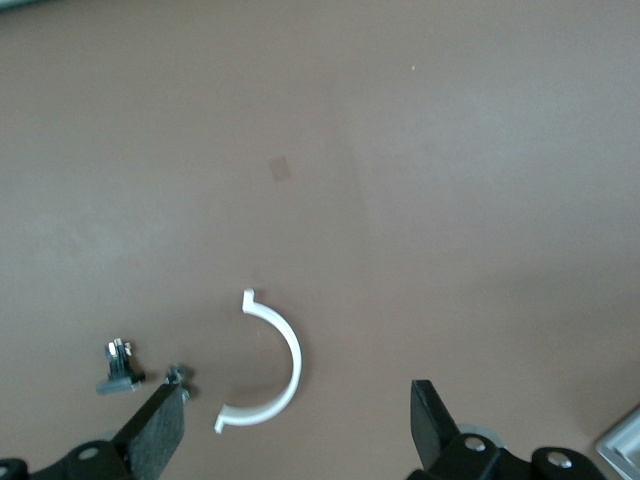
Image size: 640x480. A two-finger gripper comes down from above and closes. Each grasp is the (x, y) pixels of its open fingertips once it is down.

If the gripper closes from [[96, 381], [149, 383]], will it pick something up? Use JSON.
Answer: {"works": true}

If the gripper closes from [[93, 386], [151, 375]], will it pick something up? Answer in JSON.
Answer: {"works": true}

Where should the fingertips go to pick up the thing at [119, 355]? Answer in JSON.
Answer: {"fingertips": [[114, 334], [122, 394]]}

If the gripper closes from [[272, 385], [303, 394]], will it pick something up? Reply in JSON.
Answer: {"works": true}

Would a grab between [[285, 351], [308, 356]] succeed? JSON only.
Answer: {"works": true}

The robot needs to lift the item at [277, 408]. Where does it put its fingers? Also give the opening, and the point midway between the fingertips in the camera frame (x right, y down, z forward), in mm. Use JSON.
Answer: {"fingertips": [[284, 372], [308, 377]], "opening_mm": 32, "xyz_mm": [-36, 176, 522]}

